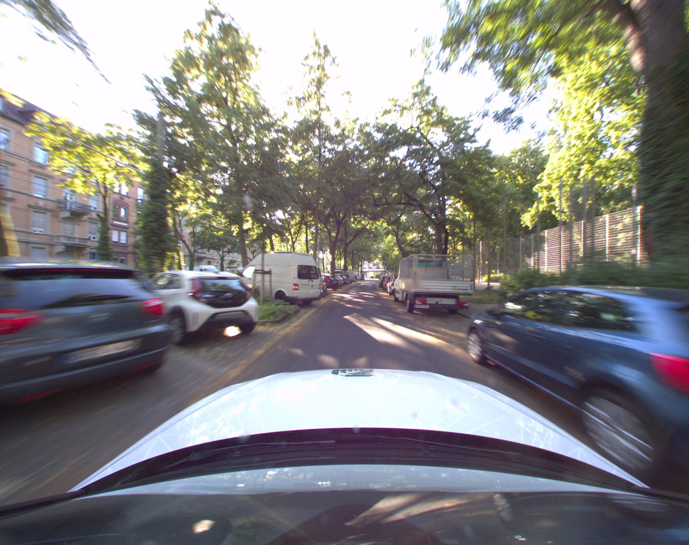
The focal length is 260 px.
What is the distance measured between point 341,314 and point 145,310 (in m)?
6.90

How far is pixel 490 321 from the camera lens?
4053mm

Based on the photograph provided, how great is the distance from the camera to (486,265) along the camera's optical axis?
1832cm

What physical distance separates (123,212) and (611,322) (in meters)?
50.1

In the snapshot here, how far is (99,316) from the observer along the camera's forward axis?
9.69 feet

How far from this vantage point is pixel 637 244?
270 inches

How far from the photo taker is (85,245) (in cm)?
3031

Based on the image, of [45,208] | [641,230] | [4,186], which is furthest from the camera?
[45,208]

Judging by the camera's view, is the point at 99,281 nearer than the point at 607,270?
Yes

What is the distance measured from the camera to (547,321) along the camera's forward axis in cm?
293

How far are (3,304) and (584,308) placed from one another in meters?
5.77

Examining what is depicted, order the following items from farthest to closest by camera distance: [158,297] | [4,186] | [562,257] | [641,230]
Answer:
[562,257]
[641,230]
[4,186]
[158,297]

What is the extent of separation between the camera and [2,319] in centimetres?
252

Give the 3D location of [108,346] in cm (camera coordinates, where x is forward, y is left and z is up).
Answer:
(302, 282, -87)

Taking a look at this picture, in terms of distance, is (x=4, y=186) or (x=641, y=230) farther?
(x=641, y=230)

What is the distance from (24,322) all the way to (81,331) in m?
0.42

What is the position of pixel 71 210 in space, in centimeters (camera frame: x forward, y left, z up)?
(2879, 3106, 666)

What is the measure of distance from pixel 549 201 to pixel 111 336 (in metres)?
37.6

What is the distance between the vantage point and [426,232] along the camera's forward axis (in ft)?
82.8

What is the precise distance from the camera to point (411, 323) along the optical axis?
25.9 ft

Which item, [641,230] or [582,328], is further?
[641,230]

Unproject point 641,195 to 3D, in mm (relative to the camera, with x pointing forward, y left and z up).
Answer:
(6730, -7629, 1940)

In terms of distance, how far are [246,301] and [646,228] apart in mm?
10174
